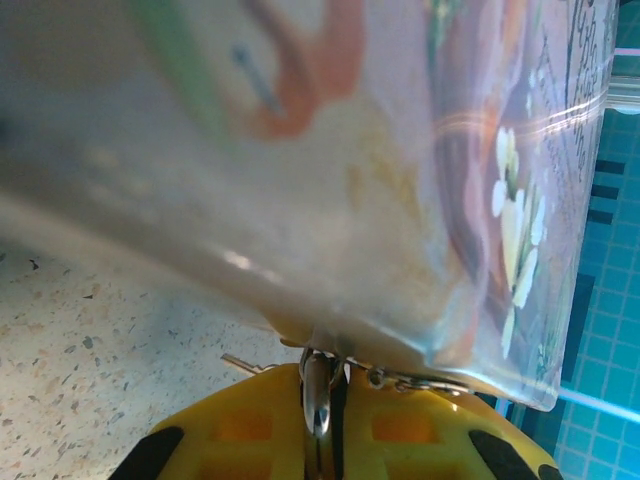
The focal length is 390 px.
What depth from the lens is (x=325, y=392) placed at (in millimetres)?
70

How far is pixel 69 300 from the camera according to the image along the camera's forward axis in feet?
0.384

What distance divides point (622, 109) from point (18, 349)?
832 millimetres

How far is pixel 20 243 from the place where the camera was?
0.330 feet

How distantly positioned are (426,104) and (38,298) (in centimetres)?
11.3

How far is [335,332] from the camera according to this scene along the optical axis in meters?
0.070

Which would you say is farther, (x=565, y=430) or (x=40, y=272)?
(x=565, y=430)

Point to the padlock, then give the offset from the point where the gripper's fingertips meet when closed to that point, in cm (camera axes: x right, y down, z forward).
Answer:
[318, 390], offset (-0.2, -0.7, -2.2)

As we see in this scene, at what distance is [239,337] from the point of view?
0.216 m

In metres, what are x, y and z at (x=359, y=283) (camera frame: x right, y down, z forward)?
(0.007, 0.007, 0.066)

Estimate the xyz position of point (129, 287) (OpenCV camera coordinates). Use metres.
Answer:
(-0.068, 0.017, 0.137)

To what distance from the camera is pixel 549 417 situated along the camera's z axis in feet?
2.016

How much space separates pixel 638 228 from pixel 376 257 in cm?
74.1

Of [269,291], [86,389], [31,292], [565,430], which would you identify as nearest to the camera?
[269,291]

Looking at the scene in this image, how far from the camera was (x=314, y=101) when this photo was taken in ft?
0.182

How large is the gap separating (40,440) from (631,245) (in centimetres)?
76.6

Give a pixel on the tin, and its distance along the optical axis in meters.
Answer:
(350, 150), 0.060 meters

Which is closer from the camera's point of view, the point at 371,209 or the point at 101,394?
the point at 371,209

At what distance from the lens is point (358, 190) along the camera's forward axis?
2.43 inches
